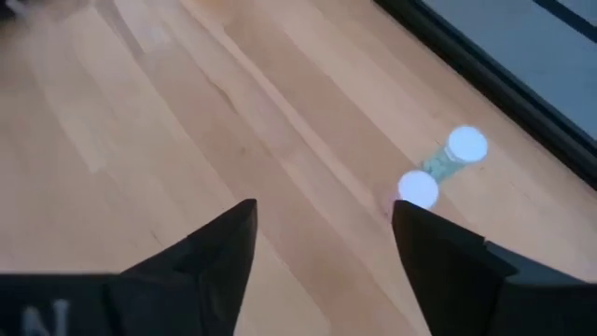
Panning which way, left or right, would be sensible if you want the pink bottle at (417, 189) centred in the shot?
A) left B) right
B) right

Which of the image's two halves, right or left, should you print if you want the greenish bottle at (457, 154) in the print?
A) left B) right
B) right

